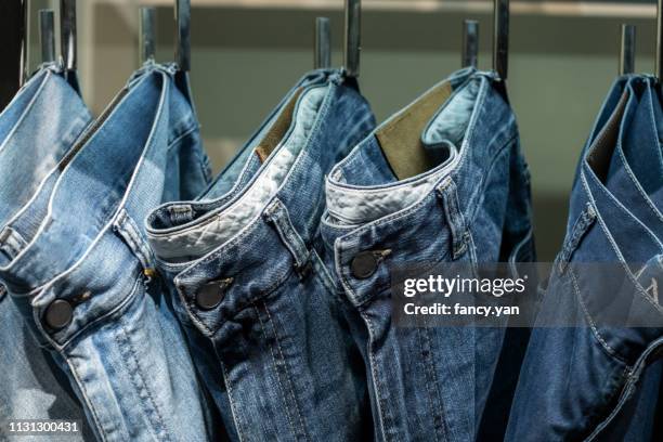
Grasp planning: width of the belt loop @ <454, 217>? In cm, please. 1.1 cm
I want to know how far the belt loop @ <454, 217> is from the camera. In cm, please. 93.8 cm
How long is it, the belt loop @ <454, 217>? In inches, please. 2.0 in
